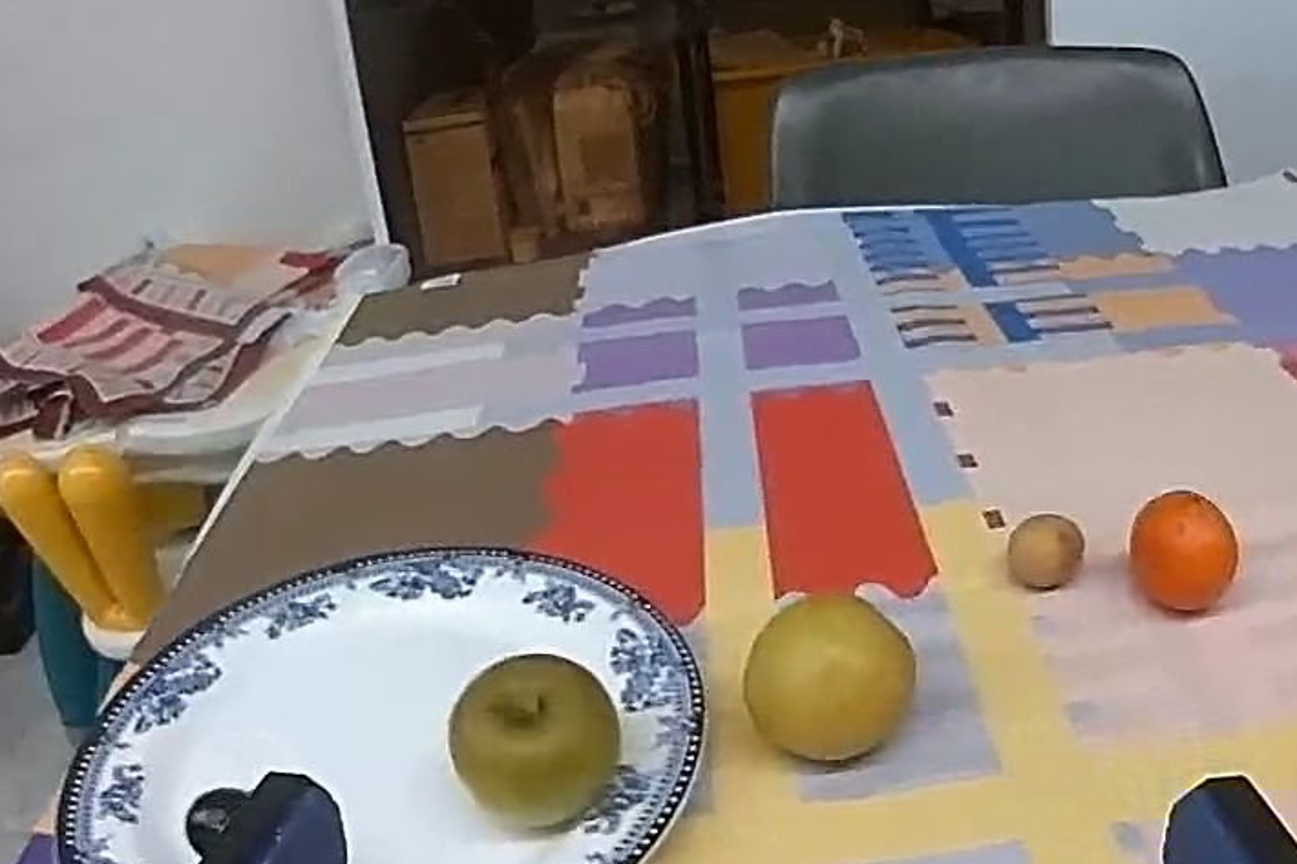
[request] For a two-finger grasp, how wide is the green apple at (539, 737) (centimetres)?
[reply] Around 4.6 cm across.
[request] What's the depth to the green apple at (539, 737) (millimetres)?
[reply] About 290 mm from the camera.
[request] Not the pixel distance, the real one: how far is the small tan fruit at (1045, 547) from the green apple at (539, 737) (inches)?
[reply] They're about 7.4 in apart.
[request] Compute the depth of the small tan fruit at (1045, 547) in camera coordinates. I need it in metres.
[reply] 0.382 m from the camera.
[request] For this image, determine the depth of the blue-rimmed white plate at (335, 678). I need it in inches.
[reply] Approximately 14.8 in.
